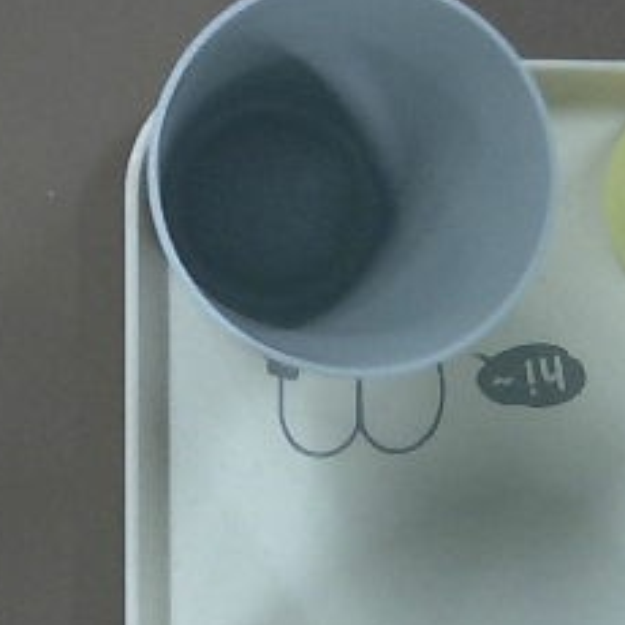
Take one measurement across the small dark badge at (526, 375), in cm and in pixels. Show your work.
Real size: about 2.8 cm
Endpoints: (476, 375), (585, 375)
Apparent size = 585 - 476 = 109 px
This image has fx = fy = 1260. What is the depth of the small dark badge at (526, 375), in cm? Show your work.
Distance from the camera = focal length * real size / apparent size = 1260 * 2.8 / 109 = 32.4 cm
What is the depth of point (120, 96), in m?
0.313
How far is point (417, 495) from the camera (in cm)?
31.3
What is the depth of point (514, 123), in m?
0.245
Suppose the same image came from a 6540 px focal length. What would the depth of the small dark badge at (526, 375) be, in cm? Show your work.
Distance from the camera = focal length * real size / apparent size = 6540 * 2.8 / 109 = 168.0 cm
